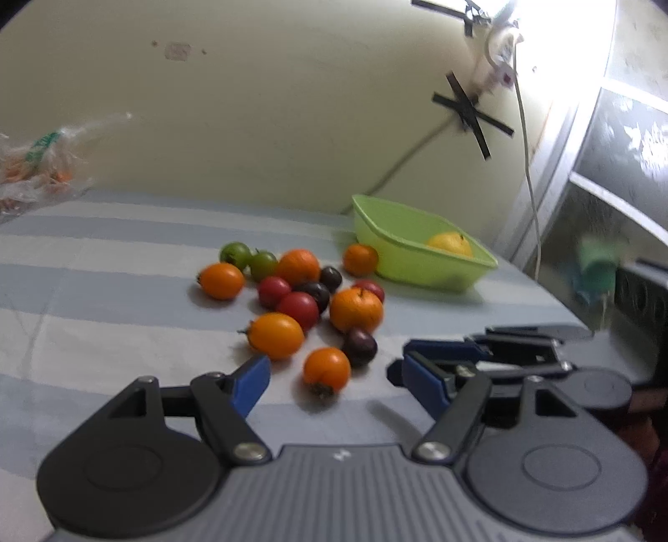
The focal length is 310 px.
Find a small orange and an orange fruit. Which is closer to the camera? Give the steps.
Small orange: at (360, 259), depth ≈ 31.9 cm
Orange fruit: at (327, 369), depth ≈ 17.8 cm
Compare the depths: 17.8 < 31.9
Closer: orange fruit
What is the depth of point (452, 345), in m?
0.20
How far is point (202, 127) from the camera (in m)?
0.37
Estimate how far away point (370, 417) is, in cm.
18.2
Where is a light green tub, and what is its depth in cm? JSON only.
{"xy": [422, 246], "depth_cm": 31.0}
